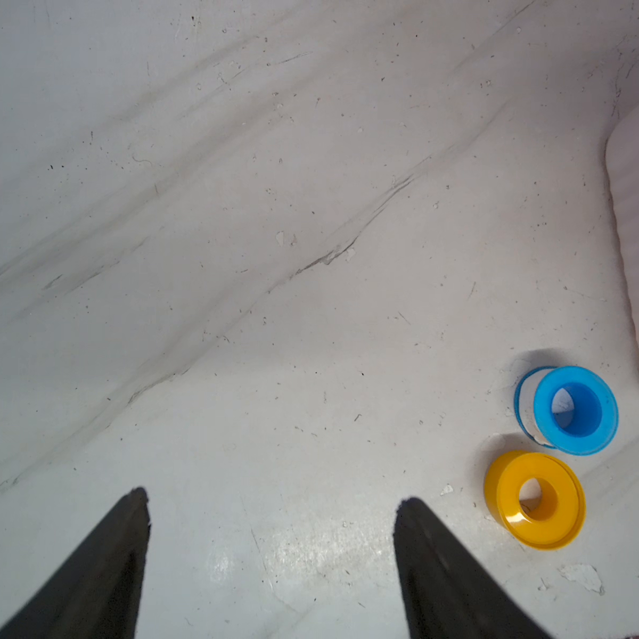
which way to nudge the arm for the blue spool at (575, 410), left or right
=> right
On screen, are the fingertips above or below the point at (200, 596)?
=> above
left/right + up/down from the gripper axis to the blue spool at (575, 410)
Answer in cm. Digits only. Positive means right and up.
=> +20.7, -8.4
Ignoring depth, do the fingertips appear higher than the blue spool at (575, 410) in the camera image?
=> no
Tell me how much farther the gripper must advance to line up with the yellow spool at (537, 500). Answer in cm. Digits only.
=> 10.4
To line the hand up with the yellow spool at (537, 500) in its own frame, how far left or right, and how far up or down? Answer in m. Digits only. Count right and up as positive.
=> +0.175, -0.131
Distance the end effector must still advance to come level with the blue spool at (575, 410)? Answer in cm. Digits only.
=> 13.6
